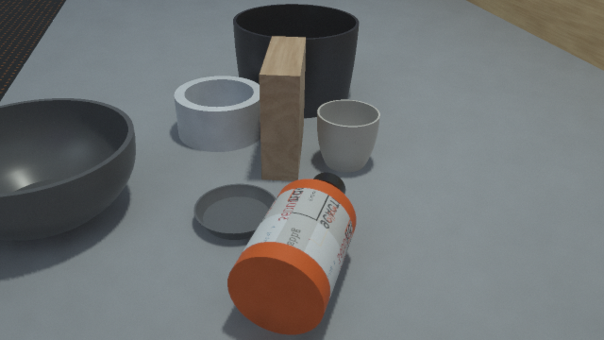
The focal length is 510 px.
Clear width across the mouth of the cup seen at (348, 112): 0.059 m
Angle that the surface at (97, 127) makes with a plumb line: 13°
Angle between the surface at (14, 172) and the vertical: 49°
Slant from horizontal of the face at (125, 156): 89°
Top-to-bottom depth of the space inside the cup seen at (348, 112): 0.052 m
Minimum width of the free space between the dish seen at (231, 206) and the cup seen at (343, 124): 0.080 m
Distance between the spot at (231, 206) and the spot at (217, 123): 0.110 m
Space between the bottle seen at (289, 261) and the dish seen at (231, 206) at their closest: 0.012 m
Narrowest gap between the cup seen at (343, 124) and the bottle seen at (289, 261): 0.070 m
